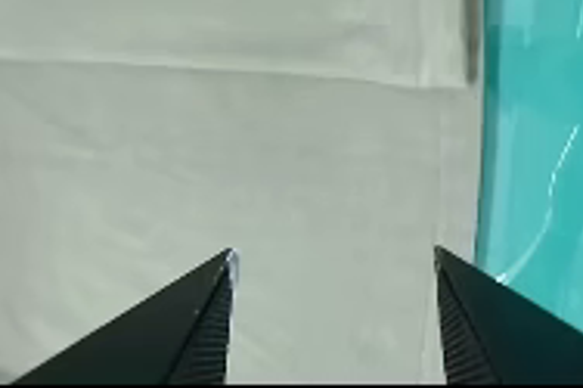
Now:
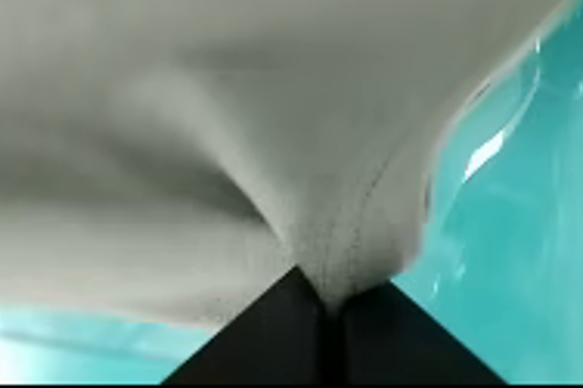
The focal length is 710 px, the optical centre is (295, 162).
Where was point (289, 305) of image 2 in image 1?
on the gripper
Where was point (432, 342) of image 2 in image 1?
on the gripper
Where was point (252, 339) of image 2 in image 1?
on the gripper
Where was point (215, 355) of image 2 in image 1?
on the gripper
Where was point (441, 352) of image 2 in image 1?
on the gripper
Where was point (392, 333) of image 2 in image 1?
on the gripper
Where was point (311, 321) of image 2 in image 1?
on the gripper
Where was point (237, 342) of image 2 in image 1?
on the gripper
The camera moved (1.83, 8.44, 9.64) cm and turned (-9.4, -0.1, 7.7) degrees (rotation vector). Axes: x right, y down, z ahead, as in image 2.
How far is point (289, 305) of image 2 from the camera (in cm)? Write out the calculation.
Match in image 1: it moves with the camera, so can't triangulate
Depth ≈ 13.4 cm
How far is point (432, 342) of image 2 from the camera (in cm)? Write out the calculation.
Match in image 1: it moves with the camera, so can't triangulate
Depth ≈ 12.0 cm
